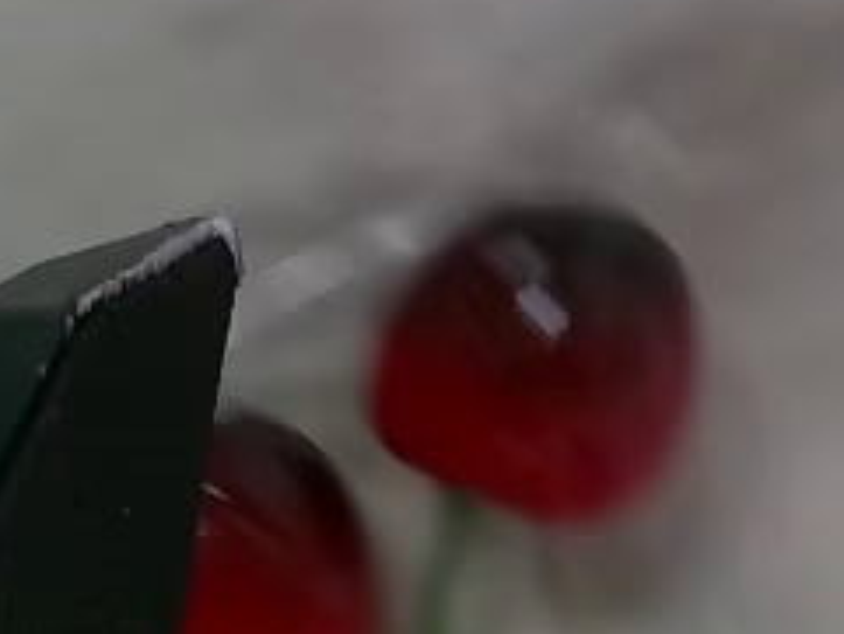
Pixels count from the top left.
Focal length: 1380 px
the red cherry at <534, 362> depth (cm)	11.8
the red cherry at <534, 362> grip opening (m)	0.027
